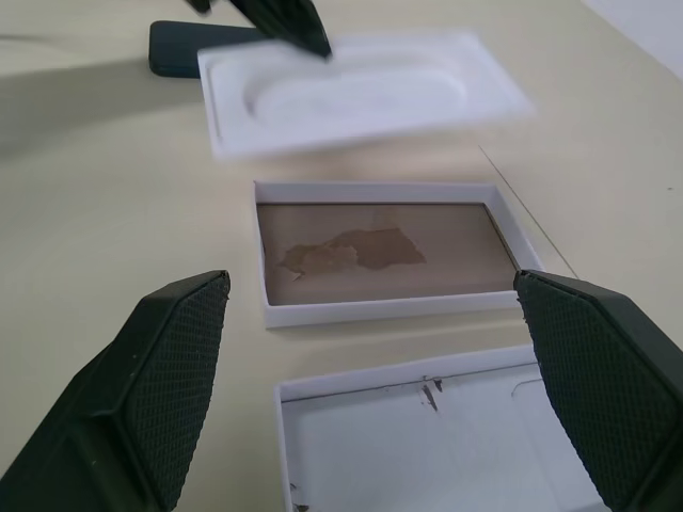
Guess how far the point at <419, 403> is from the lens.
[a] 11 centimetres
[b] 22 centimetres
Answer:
[b] 22 centimetres
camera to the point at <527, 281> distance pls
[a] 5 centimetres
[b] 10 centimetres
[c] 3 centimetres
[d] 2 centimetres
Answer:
[b] 10 centimetres
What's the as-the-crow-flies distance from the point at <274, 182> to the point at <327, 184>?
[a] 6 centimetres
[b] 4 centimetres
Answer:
[b] 4 centimetres
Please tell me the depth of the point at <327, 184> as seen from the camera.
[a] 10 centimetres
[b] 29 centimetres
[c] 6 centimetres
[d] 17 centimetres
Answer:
[b] 29 centimetres
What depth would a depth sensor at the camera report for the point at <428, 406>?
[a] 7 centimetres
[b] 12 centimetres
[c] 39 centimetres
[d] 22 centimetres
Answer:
[d] 22 centimetres
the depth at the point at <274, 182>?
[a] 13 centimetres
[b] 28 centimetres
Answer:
[b] 28 centimetres
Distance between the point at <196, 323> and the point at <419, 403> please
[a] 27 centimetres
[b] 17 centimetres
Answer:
[b] 17 centimetres
